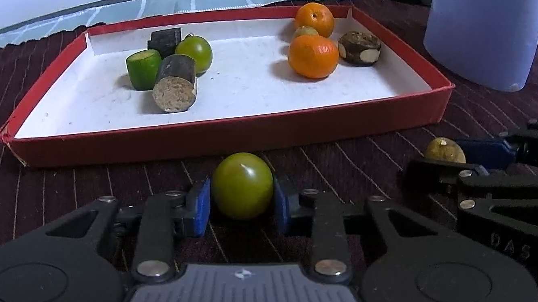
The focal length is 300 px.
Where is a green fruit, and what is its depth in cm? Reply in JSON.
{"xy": [241, 181], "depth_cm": 13.4}
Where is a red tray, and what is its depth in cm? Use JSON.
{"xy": [82, 113], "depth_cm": 23.2}
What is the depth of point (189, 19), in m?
0.323
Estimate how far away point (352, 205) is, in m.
0.099
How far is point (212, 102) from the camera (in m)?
0.236
